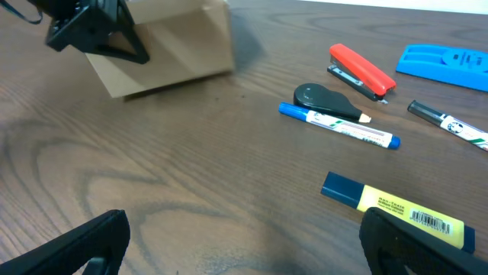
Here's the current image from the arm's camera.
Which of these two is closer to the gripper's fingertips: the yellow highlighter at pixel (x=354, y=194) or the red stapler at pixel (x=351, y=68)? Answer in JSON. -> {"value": "yellow highlighter"}
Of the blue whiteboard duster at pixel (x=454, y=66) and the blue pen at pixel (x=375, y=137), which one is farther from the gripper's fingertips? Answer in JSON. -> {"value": "blue whiteboard duster"}
